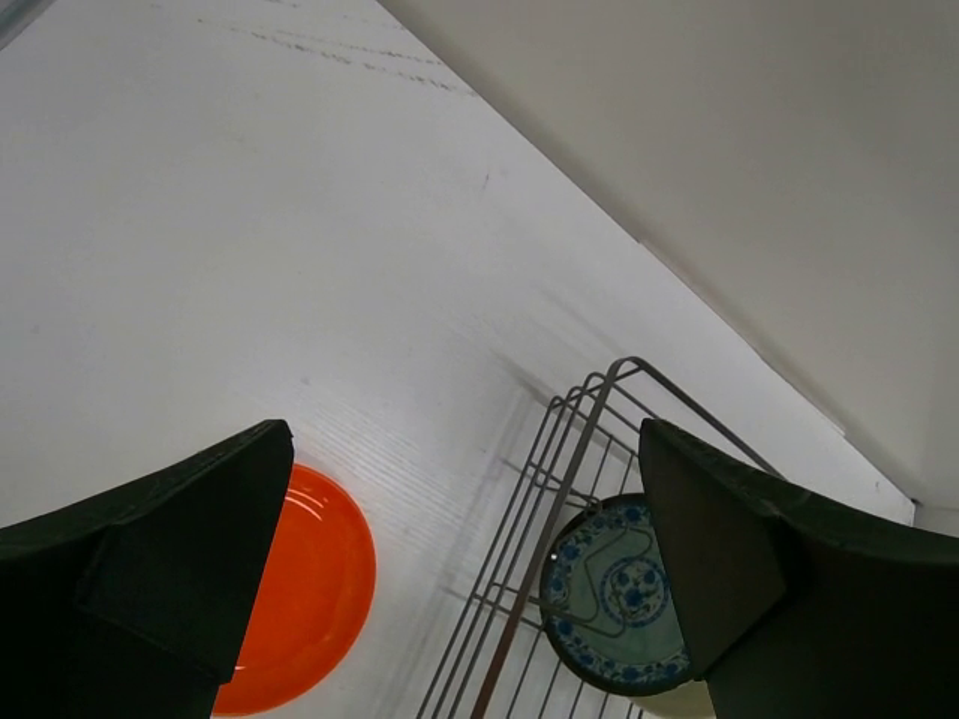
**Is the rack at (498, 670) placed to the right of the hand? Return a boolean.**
True

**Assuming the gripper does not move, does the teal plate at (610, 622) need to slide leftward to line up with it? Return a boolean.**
True

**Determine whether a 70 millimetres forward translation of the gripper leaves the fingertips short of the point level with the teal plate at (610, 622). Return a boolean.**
False

